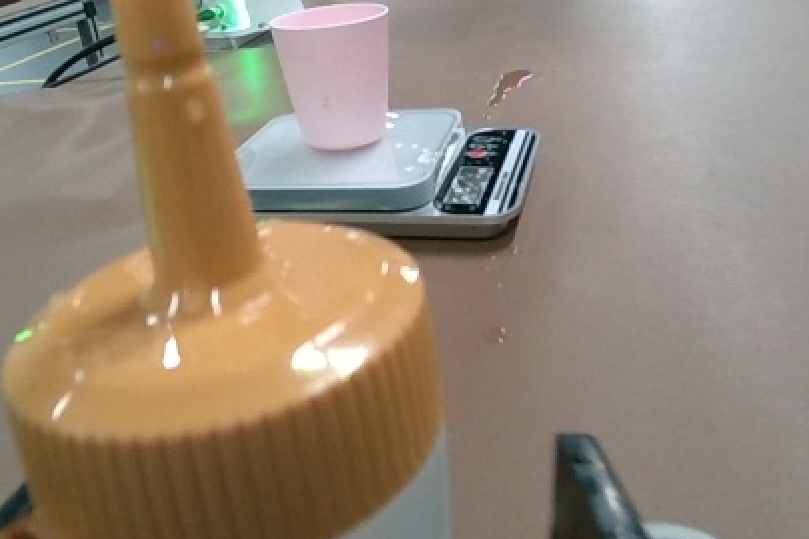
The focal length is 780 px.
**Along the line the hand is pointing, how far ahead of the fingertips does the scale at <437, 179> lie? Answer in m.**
approximately 0.310 metres

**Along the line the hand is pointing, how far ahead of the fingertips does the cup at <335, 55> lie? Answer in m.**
approximately 0.315 metres

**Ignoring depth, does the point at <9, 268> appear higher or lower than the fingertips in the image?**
higher

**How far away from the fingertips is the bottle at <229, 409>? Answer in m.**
approximately 0.092 metres

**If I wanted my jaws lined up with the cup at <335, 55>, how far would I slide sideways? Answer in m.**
left 0.020 metres

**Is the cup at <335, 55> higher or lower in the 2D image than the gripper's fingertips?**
higher

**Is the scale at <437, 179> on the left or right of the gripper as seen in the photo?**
right

